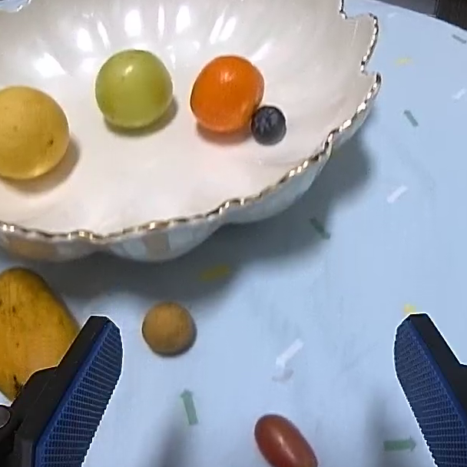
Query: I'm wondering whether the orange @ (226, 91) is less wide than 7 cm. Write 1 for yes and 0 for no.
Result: 1
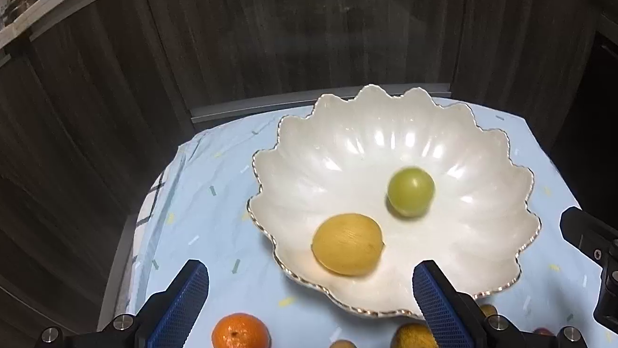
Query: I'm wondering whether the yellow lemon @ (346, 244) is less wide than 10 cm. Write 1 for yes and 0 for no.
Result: 1
